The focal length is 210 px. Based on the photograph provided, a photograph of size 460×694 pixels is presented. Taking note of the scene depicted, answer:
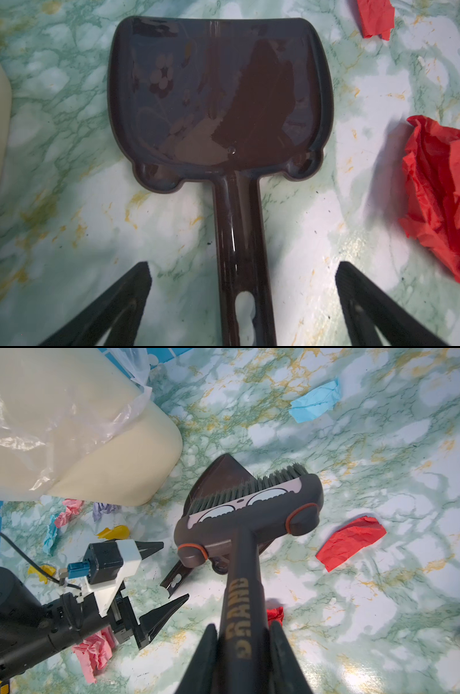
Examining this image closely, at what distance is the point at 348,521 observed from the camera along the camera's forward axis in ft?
0.932

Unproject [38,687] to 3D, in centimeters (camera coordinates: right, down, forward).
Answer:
(-43.3, 34.9, 50.3)

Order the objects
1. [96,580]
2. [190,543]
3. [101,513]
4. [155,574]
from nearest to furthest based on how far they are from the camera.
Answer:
[190,543], [96,580], [155,574], [101,513]

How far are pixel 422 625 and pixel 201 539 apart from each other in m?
0.284

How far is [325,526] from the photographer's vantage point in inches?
11.61

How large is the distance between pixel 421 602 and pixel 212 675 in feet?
0.991

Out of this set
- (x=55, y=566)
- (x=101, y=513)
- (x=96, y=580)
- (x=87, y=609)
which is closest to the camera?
(x=96, y=580)

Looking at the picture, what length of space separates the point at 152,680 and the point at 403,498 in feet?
1.583

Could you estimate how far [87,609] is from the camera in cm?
26.6

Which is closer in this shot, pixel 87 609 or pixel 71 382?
pixel 71 382

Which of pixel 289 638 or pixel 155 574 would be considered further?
pixel 155 574

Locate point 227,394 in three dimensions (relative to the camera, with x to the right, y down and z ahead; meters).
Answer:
(-0.004, -0.221, 0.382)

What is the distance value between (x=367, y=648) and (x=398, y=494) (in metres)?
0.192

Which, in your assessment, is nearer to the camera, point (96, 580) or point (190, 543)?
point (190, 543)

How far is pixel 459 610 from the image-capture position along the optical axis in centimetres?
23.1

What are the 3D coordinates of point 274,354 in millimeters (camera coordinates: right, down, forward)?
(78, -275, 353)

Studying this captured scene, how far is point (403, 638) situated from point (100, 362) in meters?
0.466

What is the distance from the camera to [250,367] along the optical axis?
14.49 inches

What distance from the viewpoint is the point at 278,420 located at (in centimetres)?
33.7

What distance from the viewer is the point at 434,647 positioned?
9.32 inches

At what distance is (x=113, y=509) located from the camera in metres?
0.460

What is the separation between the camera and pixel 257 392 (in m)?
0.358

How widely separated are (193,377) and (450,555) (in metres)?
0.492
